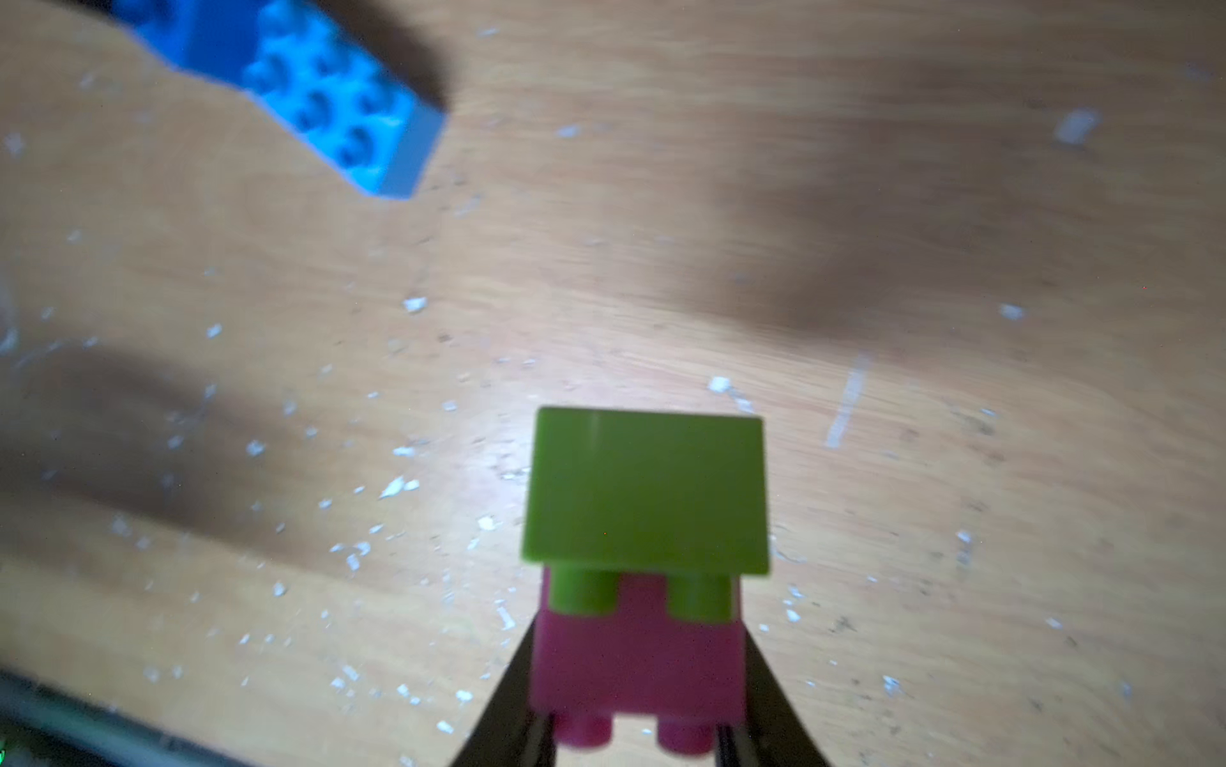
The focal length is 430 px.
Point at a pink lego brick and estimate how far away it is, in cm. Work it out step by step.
Location: (602, 650)
Opposite edges: (533, 657), (744, 669)
Apparent span = √((744 - 533)² + (669 - 657)²) = 211 px
True span ≈ 3.3 cm
Depth = focal length × true span / apparent span = 430 × 3.3 / 211 = 6.7 cm
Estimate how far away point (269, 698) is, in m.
0.258
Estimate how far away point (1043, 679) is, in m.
0.156
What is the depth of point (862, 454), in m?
0.146
